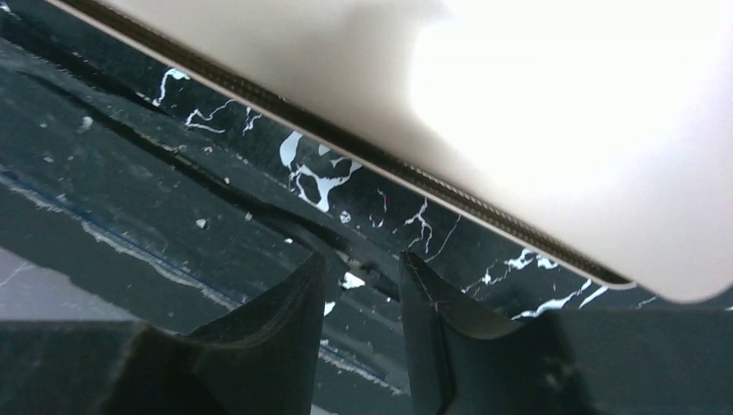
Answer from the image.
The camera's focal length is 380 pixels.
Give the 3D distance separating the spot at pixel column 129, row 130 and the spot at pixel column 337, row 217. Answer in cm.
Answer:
Approximately 12.0 cm.
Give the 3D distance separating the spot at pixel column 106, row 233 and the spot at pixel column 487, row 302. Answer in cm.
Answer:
Approximately 23.5 cm.
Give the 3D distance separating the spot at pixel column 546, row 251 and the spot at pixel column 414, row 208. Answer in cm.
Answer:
Approximately 7.7 cm.
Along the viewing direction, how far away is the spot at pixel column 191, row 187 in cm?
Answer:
Approximately 21.1 cm.
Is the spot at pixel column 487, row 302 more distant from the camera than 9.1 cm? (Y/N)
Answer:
Y.
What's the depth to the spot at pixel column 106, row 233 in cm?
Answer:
Approximately 22.6 cm.
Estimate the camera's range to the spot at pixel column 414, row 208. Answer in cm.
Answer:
Approximately 20.2 cm.
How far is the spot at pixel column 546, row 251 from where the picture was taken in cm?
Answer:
Approximately 20.5 cm.
